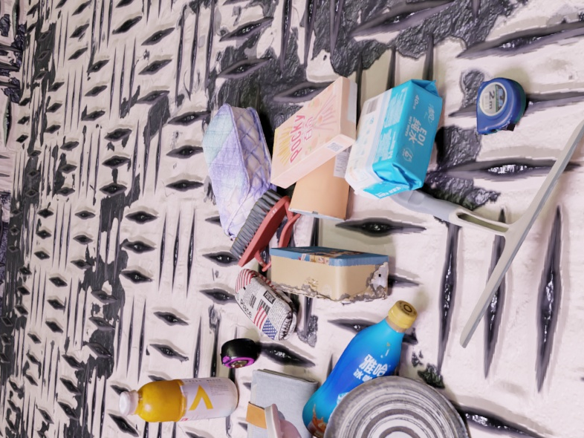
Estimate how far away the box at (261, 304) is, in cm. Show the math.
Opposite edges: (239, 272), (292, 332)
True size ≈ 12.4 cm
Apparent size = √((292 - 239)² + (332 - 272)²) = 80 px
Focal length ≈ 680 px
Distance = focal length · true size / apparent size = 680 · 12.4 / 80 = 105.4 cm
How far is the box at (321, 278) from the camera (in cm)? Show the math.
Opposite edges: (270, 266), (387, 282)
True size ≈ 15.4 cm
Apparent size = √((387 - 270)² + (282 - 266)²) = 118 px
Distance = focal length · true size / apparent size = 680 · 15.4 / 118 = 88.7 cm
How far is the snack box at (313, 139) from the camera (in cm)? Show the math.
Opposite edges: (352, 80), (272, 183)
True size ≈ 16.6 cm
Apparent size = √((352 - 272)² + (183 - 80)²) = 130 px
Distance = focal length · true size / apparent size = 680 · 16.6 / 130 = 86.8 cm
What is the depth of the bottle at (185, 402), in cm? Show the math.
Opposite edges: (118, 404), (238, 396)
True size ≈ 19.2 cm
Apparent size = √((238 - 118)² + (404 - 396)²) = 120 px
Distance = focal length · true size / apparent size = 680 · 19.2 / 120 = 108.8 cm
